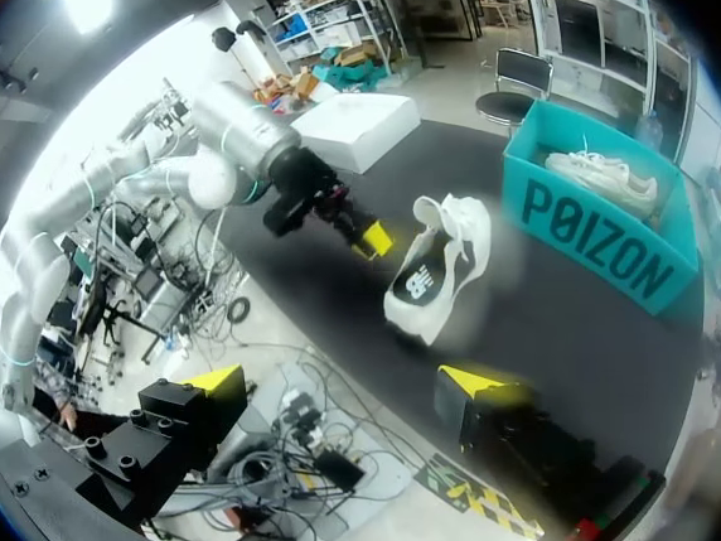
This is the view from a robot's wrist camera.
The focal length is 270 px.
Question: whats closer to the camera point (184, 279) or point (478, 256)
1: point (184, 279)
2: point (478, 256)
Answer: 2

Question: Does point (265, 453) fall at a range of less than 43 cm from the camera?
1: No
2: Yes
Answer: 1

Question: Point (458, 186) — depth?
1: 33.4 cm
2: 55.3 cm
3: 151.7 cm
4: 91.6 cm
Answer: 2

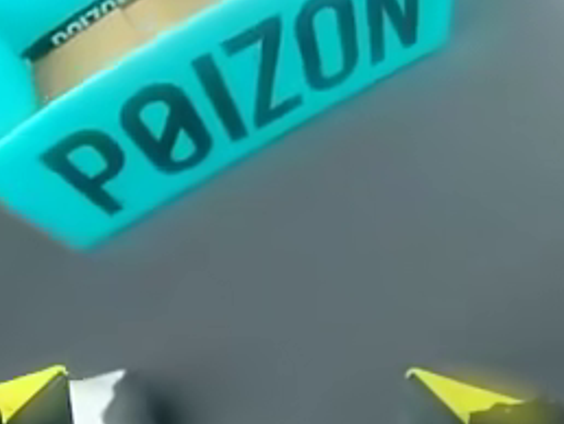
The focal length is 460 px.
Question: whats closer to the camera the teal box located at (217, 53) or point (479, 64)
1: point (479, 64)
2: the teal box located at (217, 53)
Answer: 2

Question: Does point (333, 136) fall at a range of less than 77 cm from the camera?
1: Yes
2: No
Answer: 1

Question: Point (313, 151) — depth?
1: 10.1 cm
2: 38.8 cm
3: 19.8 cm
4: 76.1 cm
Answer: 2

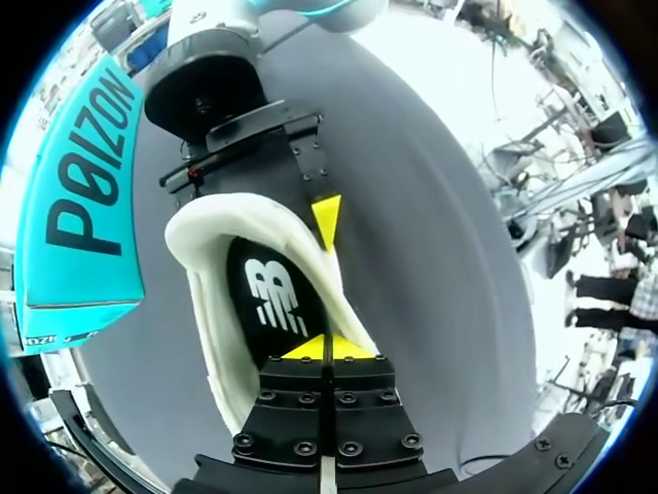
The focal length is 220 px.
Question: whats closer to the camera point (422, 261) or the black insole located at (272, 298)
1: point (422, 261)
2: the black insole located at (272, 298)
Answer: 2

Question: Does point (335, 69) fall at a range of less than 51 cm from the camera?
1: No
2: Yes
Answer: 2

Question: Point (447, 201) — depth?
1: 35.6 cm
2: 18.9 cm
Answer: 2

